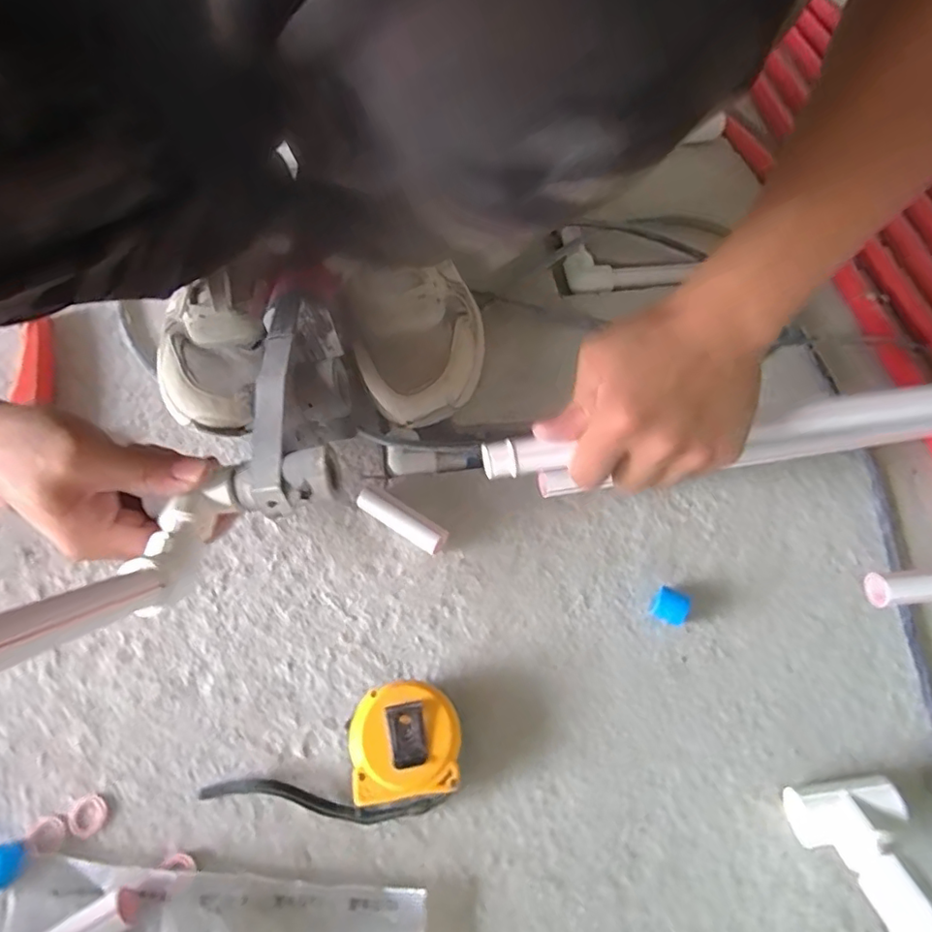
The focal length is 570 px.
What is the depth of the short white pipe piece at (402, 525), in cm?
42.1
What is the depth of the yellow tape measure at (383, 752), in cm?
33.0
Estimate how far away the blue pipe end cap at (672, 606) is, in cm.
39.0
